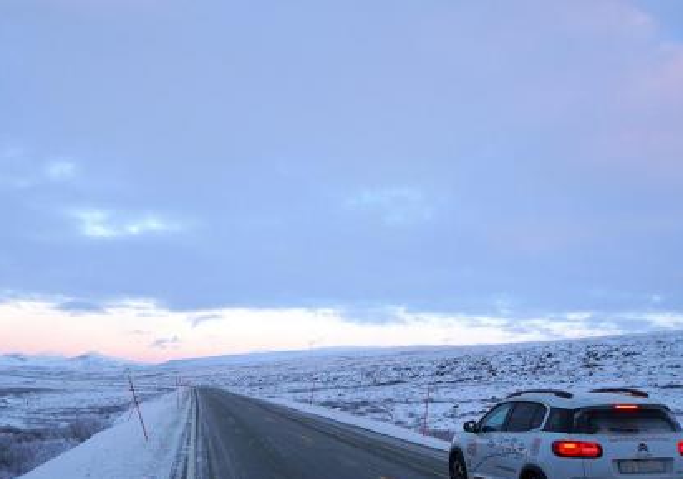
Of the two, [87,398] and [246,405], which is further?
[87,398]

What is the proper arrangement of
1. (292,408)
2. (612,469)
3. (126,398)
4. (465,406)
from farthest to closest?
(126,398) → (292,408) → (465,406) → (612,469)

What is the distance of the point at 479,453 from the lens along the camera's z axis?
9.78 m

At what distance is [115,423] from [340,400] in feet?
59.7

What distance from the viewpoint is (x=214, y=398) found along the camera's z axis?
50201 millimetres

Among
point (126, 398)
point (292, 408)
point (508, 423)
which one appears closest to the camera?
point (508, 423)

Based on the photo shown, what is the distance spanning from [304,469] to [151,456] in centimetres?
459

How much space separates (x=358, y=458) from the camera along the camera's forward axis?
48.8 feet

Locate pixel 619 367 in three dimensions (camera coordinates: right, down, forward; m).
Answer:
(20.66, 9.70, 47.58)

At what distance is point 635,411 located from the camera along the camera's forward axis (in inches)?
315

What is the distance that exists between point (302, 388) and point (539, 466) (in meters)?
65.8

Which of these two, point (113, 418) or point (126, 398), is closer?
point (113, 418)

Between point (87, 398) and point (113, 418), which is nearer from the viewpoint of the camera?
point (113, 418)

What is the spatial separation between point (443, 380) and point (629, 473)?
50.4 metres

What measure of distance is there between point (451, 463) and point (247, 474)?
14.3ft

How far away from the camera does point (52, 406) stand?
47.4 metres

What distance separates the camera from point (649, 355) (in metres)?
55.4

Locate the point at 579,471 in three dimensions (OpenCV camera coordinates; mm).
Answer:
(2858, 2822, 7546)

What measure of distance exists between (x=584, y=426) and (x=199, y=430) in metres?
17.8

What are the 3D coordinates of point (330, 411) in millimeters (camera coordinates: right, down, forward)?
(-633, 9590, 33504)

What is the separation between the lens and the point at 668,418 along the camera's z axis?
26.3 ft

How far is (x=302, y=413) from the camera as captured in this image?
1288 inches

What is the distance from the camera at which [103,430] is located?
1055 inches
